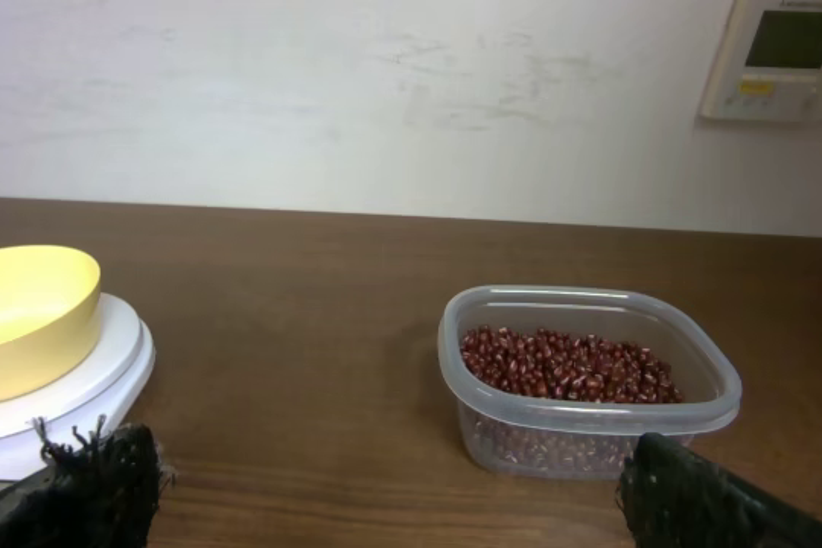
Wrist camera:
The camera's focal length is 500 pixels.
<question>What's the along-axis gap between the gripper tips and the pale yellow bowl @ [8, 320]?
(A) 5 cm
(B) 22 cm
(C) 46 cm
(D) 10 cm</question>
<answer>B</answer>
<question>How far apart sideways are the gripper tips and the pale yellow bowl, and in what direction?
(A) left 27 cm
(B) right 27 cm</question>
<answer>A</answer>
